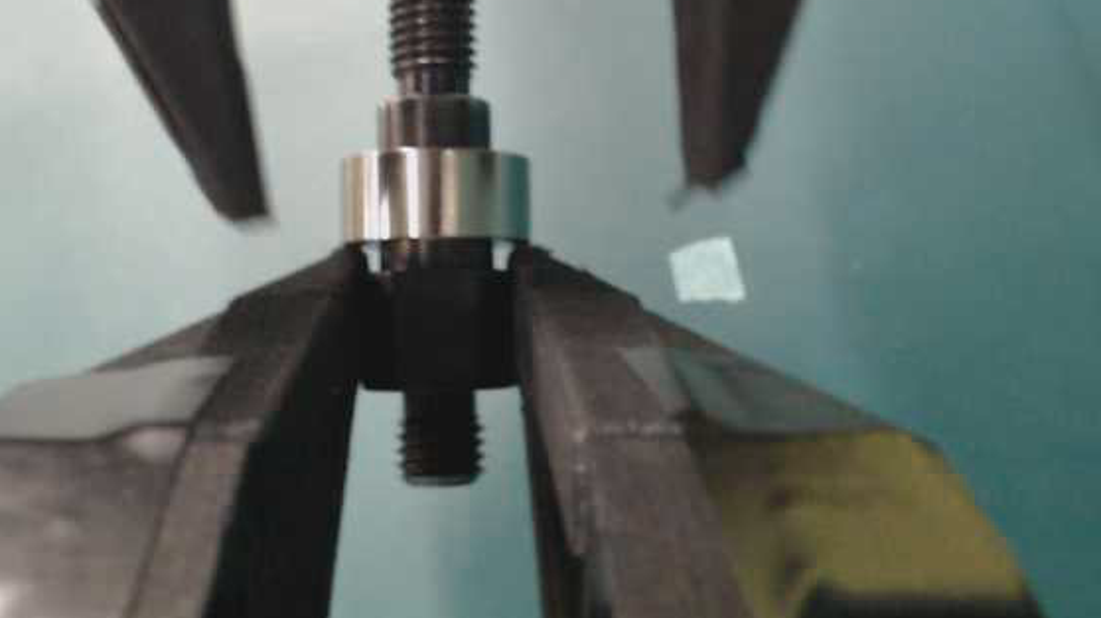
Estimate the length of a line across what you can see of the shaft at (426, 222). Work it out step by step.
Physical size ≈ 2.3 cm
Edge pixels: (345, 225), (528, 220)
Size in the image = √((528 − 345)² + (225 − 220)²) = 183 px
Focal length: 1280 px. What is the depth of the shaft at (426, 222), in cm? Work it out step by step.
Distance from the camera = focal length × physical size ÷ size in the image = 1280 × 2.3 ÷ 183 = 16.1 cm
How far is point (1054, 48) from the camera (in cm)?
22.6
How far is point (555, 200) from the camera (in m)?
0.232
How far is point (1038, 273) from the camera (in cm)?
20.7
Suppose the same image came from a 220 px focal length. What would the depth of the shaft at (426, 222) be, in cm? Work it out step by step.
Distance from the camera = focal length × physical size ÷ size in the image = 220 × 2.3 ÷ 183 = 2.8 cm
